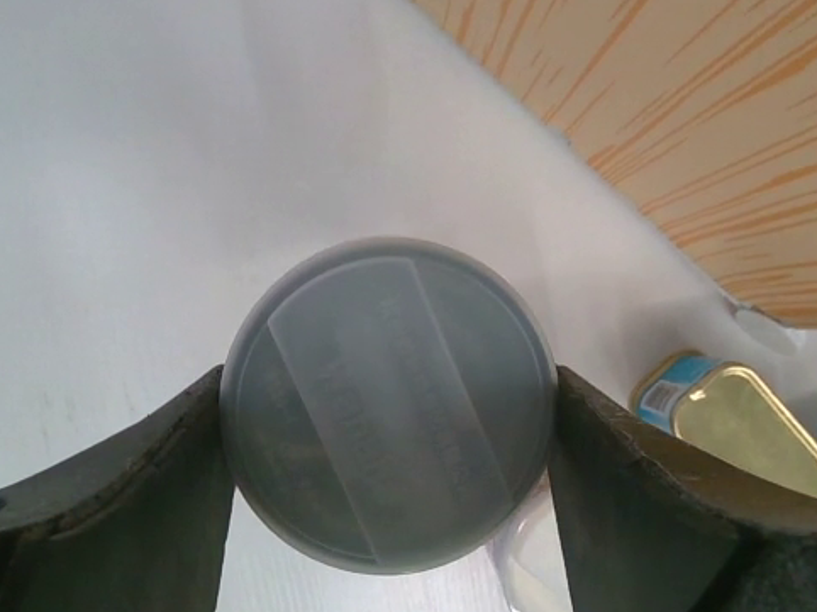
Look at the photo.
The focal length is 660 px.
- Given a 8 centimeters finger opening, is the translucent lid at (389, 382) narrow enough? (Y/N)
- Y.
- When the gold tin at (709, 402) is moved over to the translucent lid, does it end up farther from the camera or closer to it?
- Closer.
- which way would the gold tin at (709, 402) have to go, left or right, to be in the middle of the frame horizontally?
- Left.
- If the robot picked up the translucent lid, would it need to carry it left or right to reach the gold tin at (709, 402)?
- Right.
